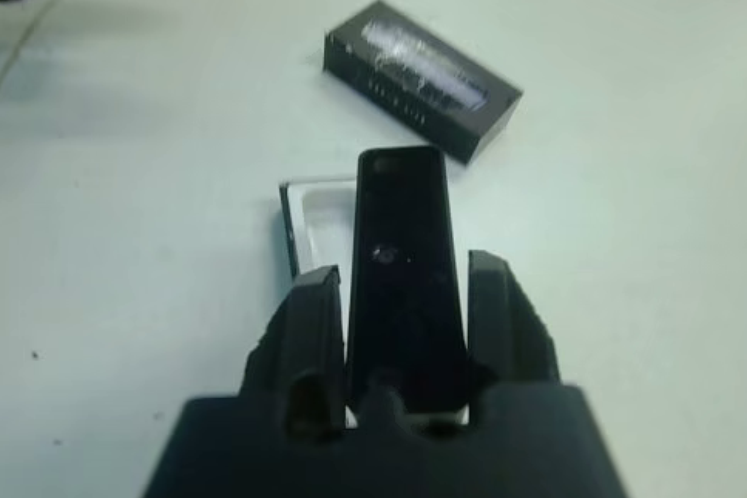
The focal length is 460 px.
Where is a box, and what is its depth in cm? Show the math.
Location: (429, 85)
Edges: (393, 114), (441, 40)
Size in the image = sqrt((441 - 393)^2 + (114 - 40)^2) = 88 px
True size: about 5.5 cm
Depth = focal length * true size / size in the image = 460 * 5.5 / 88 = 28.8 cm
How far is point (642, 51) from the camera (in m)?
0.358
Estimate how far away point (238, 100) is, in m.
0.263
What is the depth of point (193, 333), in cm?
20.4
